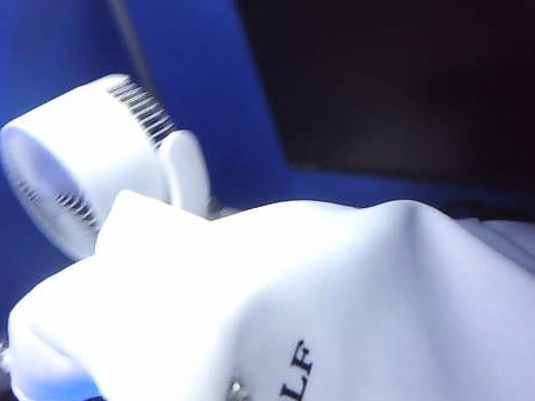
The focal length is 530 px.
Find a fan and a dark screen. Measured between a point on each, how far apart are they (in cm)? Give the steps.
Fan: at (99, 161), depth ~ 57.6 cm
Dark screen: at (440, 38), depth ~ 36.6 cm
Difference in the image plane ~ 30.5 cm
Depth difference = 57.6 - 36.6 = 21.0 cm
Distance = sqrt(difference in the image plane**2 + depth difference**2) = sqrt(30.5**2 + 21.0**2) = 37.0 cm
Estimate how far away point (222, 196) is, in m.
0.892
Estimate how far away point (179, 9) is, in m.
0.735
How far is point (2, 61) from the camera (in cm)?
69.6
